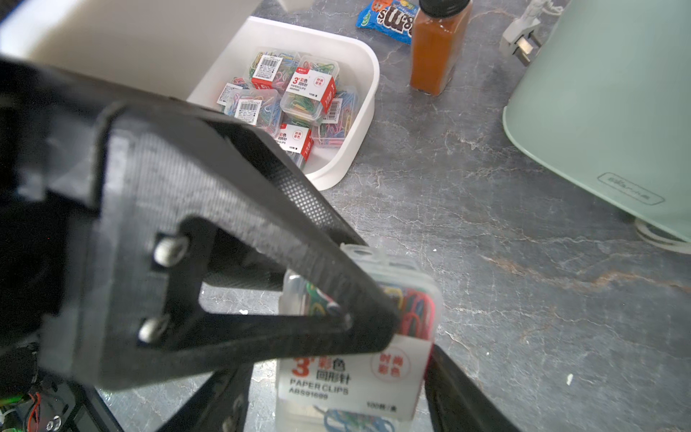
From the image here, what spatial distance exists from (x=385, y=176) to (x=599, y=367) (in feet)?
0.803

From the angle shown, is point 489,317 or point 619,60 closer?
point 619,60

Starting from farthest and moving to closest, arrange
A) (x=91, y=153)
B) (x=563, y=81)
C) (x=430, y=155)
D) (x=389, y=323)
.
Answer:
(x=430, y=155), (x=563, y=81), (x=389, y=323), (x=91, y=153)

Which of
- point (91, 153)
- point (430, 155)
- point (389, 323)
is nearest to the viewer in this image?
point (91, 153)

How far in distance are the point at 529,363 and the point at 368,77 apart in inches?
12.00

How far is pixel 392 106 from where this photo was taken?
0.307m

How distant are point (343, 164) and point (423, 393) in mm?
221

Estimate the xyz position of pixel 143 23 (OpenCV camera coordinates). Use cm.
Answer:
(-4.6, -4.2, 5.6)

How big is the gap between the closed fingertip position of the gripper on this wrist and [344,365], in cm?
1.4

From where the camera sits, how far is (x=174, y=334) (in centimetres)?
6.5

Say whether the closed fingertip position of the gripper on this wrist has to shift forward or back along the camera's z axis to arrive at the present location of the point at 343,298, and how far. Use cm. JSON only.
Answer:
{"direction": "back", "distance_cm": 2.8}

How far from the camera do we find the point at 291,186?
0.095 m

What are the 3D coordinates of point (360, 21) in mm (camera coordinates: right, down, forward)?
(32, -257, 344)

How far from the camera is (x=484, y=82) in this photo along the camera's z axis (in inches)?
11.24

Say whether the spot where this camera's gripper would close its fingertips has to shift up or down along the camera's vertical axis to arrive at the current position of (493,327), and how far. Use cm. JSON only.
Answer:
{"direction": "down", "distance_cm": 4.8}

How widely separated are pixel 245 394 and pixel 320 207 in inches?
2.72

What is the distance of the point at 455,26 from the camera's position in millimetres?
217

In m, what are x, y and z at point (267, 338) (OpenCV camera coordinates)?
(-0.020, 0.033, 0.069)

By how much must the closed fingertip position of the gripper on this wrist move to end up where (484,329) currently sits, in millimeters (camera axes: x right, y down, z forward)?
(138, 50, 132)

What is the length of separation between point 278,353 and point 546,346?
25.7 cm

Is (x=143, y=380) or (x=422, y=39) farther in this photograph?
(x=422, y=39)

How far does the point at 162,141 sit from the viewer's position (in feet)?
0.151

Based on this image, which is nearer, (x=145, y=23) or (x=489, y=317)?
(x=145, y=23)

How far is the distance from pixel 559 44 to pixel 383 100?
17.5cm

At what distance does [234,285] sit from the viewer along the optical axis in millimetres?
106

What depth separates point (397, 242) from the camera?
26.6 centimetres

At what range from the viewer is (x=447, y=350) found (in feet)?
0.757
